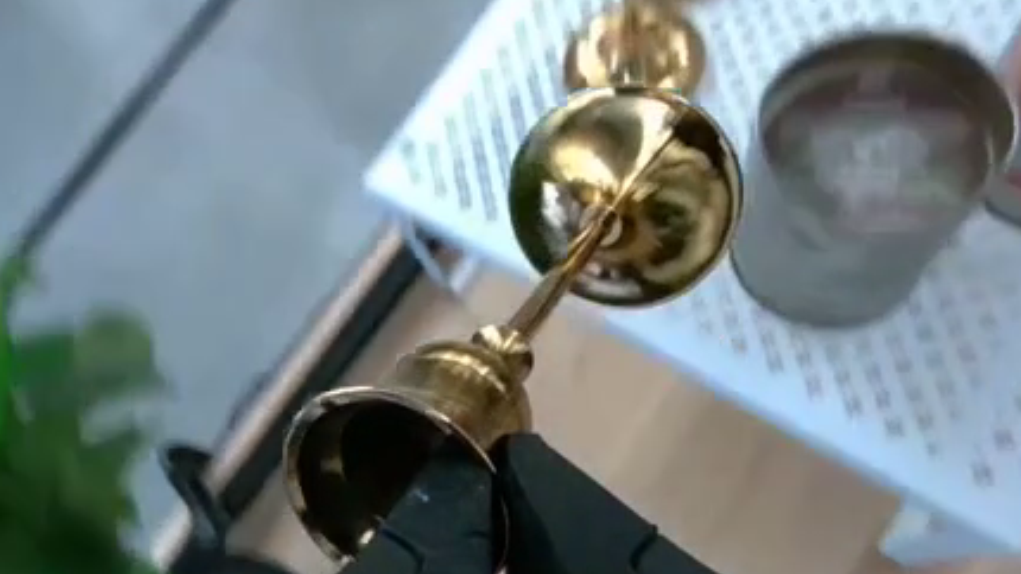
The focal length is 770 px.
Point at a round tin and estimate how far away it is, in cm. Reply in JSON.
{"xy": [882, 141], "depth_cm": 25.8}
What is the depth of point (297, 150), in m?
1.701
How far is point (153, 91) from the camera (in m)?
1.885
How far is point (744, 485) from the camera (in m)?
0.447
